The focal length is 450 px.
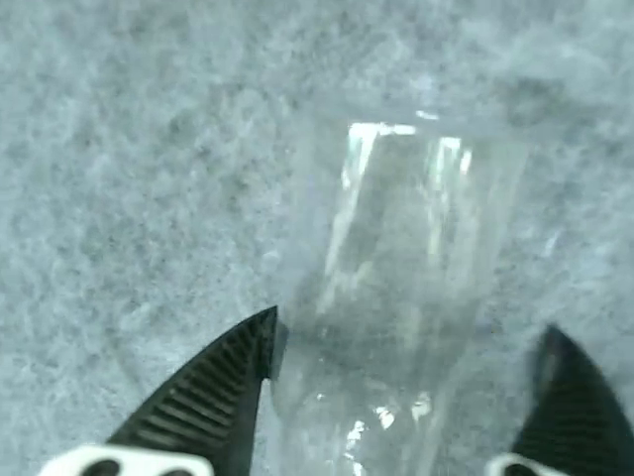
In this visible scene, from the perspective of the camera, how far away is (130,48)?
114 mm

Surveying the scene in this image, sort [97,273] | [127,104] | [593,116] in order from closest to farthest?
[593,116] < [127,104] < [97,273]

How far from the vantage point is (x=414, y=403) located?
122 mm

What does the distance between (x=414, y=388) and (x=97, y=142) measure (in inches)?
4.36

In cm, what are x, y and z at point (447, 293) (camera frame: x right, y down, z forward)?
(2.9, 1.3, 11.1)

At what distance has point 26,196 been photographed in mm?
140

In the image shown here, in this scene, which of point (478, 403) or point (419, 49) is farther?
point (478, 403)

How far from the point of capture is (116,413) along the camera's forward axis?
0.165m

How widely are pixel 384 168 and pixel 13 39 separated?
0.109 m

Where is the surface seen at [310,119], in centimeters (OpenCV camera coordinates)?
(-0.4, -2.9, 10.8)

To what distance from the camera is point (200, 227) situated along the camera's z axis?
127mm

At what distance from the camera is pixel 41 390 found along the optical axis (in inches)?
6.75

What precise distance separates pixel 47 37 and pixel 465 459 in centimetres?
16.5

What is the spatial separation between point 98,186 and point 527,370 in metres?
0.130

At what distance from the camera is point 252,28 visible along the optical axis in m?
0.104

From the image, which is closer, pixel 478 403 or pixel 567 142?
pixel 567 142

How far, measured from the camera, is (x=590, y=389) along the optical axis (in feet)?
0.296

